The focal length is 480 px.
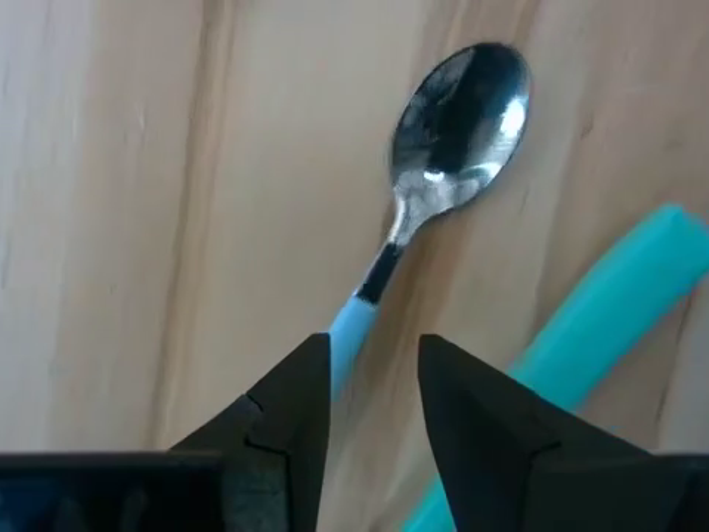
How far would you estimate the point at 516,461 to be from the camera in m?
0.062

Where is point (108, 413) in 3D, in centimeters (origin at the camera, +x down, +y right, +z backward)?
(4.3, -7.3, -13.7)

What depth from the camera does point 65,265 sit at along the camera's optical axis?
0.131 meters

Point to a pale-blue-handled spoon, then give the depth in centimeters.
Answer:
(448, 133), 12.0 centimeters

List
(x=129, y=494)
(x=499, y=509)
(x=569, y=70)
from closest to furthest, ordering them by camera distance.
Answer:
(x=129, y=494), (x=499, y=509), (x=569, y=70)

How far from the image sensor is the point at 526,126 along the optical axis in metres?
0.123

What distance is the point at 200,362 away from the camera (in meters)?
0.134

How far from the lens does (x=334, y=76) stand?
0.123 meters

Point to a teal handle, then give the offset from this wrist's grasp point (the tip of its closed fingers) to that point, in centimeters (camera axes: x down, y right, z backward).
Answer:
(601,302), offset (-1.1, 5.7, -1.2)

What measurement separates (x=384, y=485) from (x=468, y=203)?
8.3 cm

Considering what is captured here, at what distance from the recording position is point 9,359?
0.444 feet

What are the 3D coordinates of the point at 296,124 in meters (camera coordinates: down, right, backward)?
(-0.037, -0.015, -0.125)

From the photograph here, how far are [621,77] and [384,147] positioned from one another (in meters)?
0.061

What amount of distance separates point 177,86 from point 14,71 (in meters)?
0.046

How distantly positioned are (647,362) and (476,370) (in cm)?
7.4

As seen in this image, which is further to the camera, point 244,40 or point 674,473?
point 244,40

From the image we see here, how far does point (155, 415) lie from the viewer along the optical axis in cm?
13.7

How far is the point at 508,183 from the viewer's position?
12.6cm

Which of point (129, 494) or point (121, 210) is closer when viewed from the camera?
point (129, 494)
